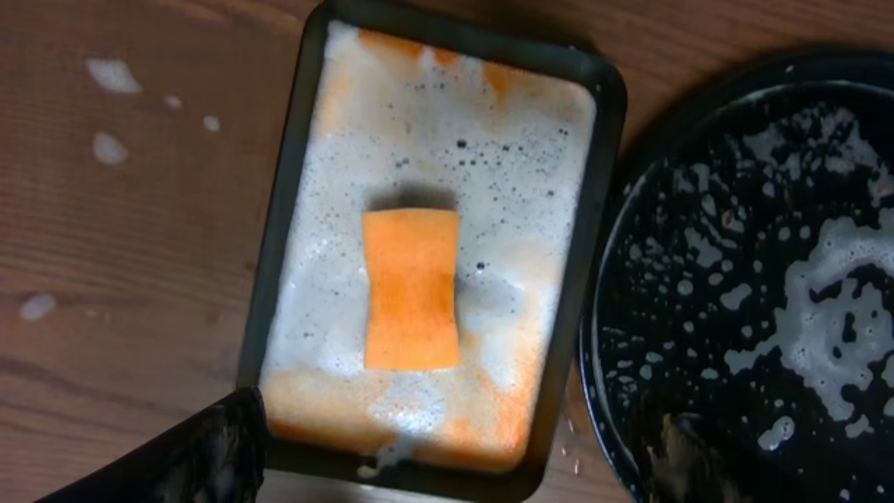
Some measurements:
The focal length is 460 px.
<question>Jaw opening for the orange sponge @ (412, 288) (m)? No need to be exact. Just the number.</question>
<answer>0.05</answer>
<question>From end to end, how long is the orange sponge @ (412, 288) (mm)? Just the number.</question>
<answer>95</answer>
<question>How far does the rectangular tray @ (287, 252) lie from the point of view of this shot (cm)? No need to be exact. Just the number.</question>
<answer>28</answer>
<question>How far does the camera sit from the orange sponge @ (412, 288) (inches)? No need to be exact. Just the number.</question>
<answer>10</answer>
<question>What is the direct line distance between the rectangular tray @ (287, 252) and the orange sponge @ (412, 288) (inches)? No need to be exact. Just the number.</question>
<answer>3</answer>
